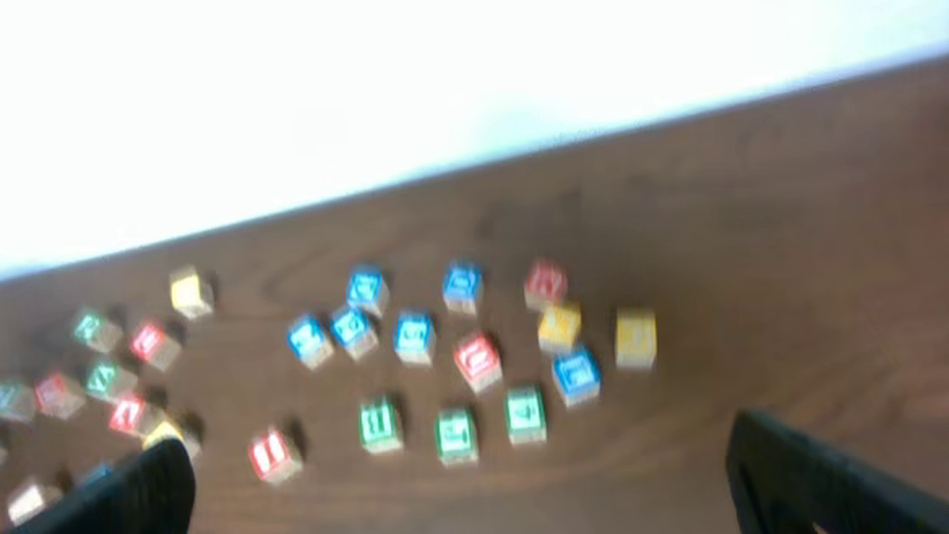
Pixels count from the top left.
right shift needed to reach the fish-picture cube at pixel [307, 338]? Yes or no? No
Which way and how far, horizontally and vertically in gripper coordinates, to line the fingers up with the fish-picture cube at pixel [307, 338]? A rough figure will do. Left 13 centimetres, down 18 centimetres
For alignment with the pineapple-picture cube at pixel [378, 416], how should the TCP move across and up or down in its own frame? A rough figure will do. Left 6 centimetres, down 22 centimetres
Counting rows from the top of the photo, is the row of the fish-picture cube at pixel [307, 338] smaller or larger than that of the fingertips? Smaller
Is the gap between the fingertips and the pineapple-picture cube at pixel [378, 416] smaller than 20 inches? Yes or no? Yes
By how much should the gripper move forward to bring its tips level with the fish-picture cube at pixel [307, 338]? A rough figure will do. 35 centimetres
